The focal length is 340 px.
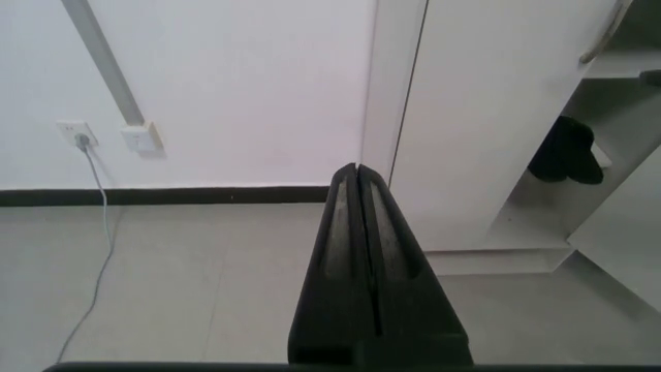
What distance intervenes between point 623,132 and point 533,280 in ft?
1.519

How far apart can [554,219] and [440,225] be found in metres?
0.383

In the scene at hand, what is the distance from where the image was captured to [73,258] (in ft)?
3.138

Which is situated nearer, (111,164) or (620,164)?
(620,164)

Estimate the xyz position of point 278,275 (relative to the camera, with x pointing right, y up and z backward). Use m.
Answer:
(-0.141, -0.235, -0.939)

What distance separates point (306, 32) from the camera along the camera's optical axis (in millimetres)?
719

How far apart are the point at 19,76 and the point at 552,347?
1446 mm

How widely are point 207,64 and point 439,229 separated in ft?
2.144

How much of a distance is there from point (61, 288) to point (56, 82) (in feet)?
1.788

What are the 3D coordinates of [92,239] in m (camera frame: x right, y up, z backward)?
(-0.707, -0.143, -0.995)

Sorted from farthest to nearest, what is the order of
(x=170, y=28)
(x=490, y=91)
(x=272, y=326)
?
(x=272, y=326), (x=170, y=28), (x=490, y=91)

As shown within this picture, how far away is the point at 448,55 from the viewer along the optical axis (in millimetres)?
458

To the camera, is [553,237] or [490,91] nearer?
[490,91]

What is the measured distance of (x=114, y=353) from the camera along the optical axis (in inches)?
30.57

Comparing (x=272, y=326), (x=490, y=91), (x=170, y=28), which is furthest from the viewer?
(x=272, y=326)

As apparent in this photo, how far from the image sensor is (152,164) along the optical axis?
96.5 centimetres

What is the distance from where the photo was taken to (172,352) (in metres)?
0.798

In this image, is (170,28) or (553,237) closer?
(170,28)

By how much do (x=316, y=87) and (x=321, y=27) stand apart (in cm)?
13.9

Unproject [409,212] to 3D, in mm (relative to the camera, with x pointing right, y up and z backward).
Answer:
(172, -44, -712)

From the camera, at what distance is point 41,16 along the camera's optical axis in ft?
2.208

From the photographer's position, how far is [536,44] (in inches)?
17.95

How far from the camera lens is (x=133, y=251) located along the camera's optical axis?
3.195 feet
